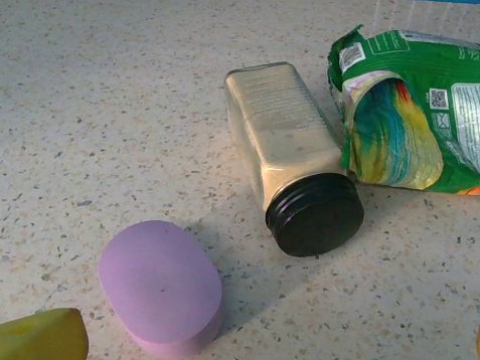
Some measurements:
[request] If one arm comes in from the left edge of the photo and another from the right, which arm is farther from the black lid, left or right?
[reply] left
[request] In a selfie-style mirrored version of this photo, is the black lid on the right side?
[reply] no
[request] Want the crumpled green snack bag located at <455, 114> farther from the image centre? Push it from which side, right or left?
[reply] left
